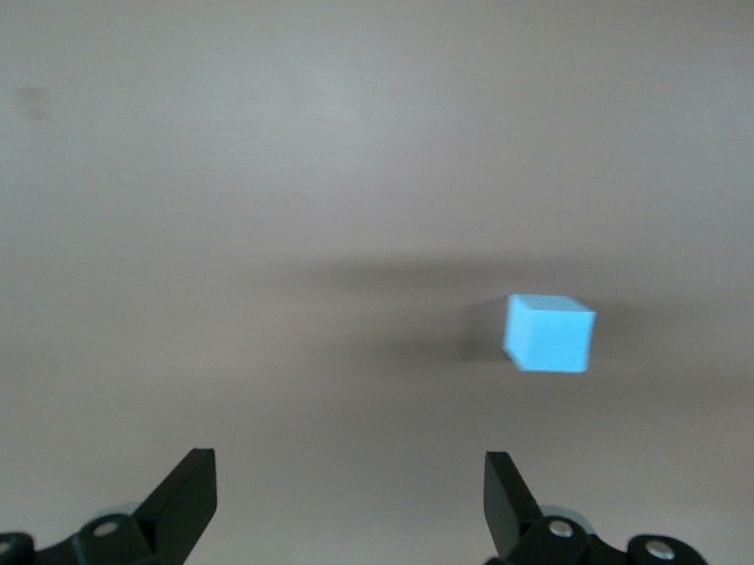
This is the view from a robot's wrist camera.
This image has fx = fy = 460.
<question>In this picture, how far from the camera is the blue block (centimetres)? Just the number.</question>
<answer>41.6</answer>
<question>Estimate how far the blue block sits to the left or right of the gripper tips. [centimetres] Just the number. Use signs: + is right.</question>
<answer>+16.3</answer>
